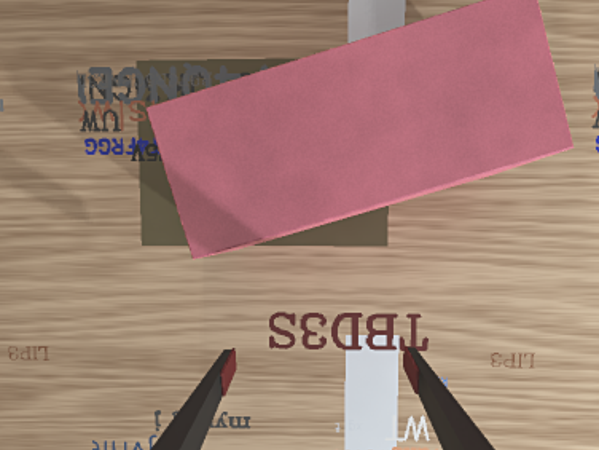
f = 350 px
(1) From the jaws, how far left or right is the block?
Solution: 1.6 centimetres to the right.
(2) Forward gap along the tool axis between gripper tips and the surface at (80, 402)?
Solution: Approximately 5.0 centimetres.
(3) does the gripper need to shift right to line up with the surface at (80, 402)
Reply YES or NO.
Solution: NO.
